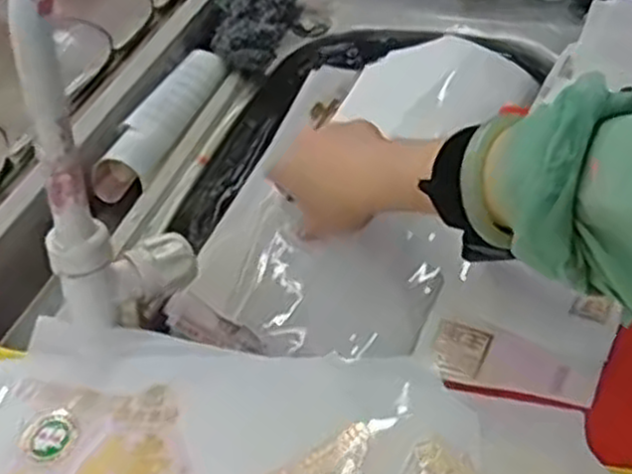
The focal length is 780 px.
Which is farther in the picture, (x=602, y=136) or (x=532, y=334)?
(x=532, y=334)

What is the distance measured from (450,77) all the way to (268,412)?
15.06 inches

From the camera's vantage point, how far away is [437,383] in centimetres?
46.9

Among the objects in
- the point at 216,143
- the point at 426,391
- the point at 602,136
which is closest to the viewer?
the point at 602,136

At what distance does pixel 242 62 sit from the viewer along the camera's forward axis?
2.378ft

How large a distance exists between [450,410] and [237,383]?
0.132m

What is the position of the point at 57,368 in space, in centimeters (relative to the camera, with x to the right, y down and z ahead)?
(-15.9, 8.1, 51.5)

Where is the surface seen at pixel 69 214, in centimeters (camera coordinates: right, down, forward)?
(-13.8, -1.4, 46.4)

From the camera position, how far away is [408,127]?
28.06 inches

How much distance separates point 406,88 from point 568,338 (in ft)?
1.056

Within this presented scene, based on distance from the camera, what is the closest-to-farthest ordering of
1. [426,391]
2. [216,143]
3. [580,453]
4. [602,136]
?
[602,136] → [580,453] → [426,391] → [216,143]

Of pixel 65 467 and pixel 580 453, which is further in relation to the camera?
pixel 65 467

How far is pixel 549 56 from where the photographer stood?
71.6 cm

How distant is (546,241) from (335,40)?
0.458 meters

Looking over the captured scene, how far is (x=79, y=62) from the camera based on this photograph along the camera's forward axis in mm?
733

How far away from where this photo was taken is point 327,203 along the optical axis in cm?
52.4

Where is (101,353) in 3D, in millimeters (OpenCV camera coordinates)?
(-132, 72, 516)

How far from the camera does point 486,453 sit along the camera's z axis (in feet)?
1.416

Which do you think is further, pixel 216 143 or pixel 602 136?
pixel 216 143

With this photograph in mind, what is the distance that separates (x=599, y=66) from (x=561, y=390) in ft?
1.140

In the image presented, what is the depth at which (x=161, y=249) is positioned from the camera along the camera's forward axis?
1.703ft

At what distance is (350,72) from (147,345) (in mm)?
358

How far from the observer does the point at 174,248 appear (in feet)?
1.710
